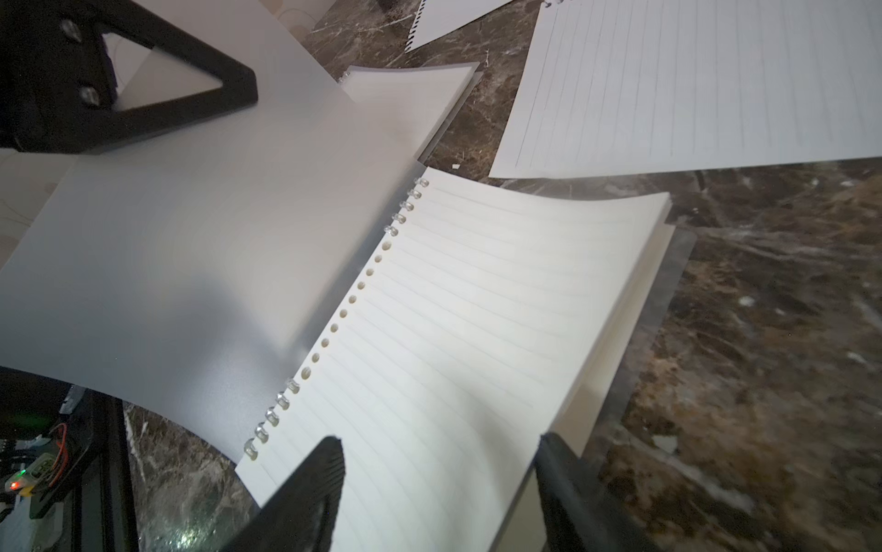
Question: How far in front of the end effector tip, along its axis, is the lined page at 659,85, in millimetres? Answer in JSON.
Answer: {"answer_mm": 138}

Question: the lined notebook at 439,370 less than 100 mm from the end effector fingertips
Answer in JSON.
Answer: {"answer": true}

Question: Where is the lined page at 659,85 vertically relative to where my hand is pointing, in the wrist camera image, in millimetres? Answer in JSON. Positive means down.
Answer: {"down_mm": -99}

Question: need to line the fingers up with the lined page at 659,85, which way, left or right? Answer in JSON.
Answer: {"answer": "right"}

